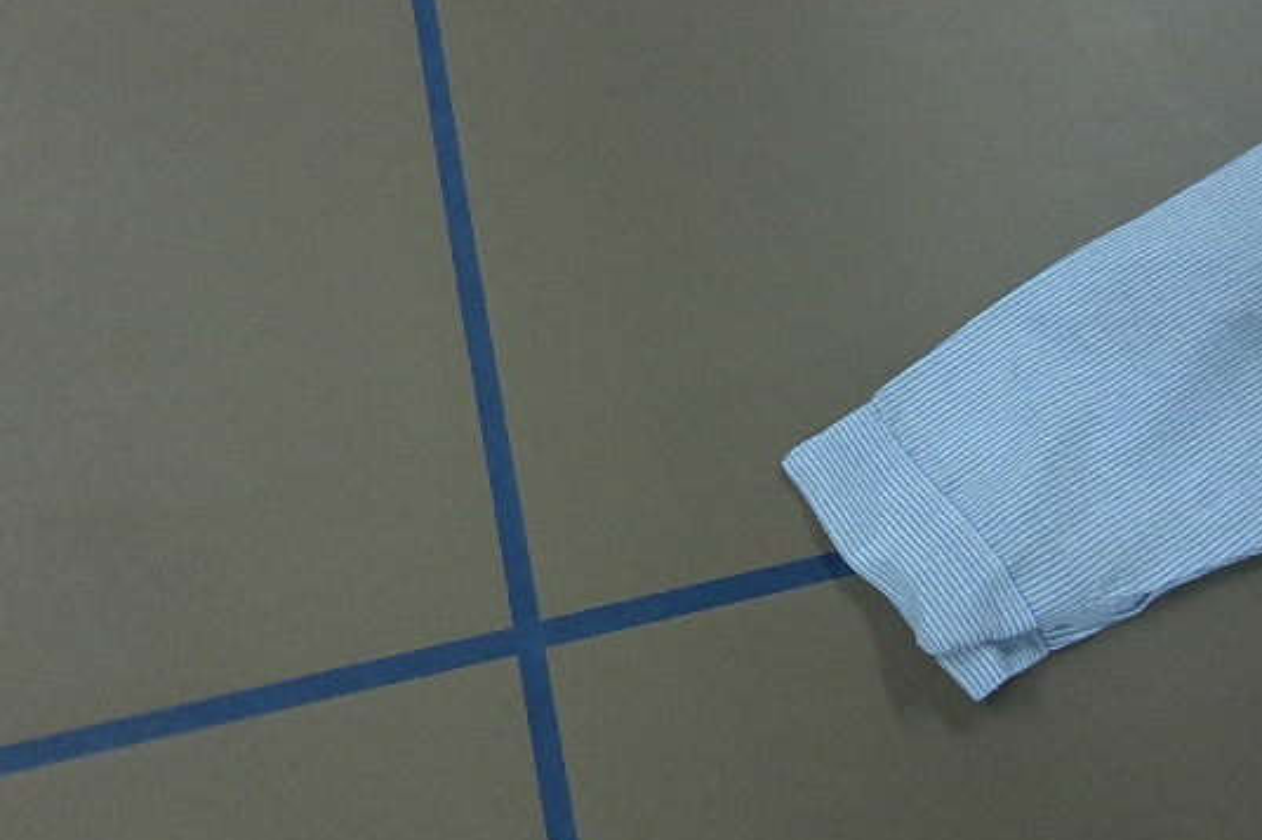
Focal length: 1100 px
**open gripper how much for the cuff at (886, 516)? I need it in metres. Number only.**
0.041

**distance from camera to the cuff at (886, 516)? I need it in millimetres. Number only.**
410

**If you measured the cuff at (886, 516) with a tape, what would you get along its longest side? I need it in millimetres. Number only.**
112

